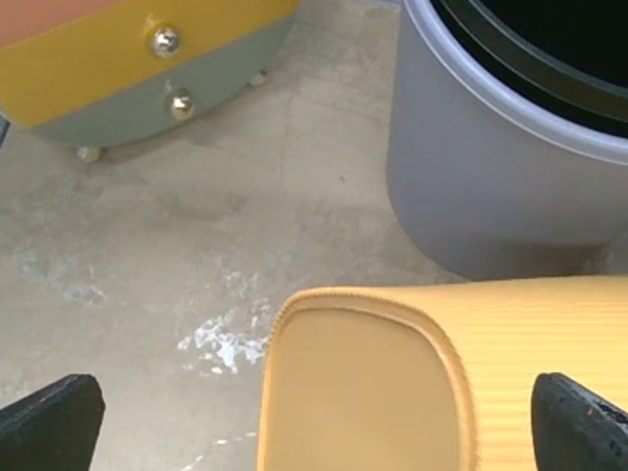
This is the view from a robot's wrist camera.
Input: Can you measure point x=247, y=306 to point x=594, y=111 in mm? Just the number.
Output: 328
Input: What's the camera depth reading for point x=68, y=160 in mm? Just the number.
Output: 619
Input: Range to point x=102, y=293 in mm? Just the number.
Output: 575
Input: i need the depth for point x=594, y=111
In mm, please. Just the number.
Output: 320
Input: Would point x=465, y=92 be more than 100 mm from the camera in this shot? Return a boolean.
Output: True
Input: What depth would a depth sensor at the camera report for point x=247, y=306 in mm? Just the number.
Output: 574
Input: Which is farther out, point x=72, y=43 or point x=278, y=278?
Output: point x=278, y=278
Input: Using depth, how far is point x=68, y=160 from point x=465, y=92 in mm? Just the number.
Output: 382
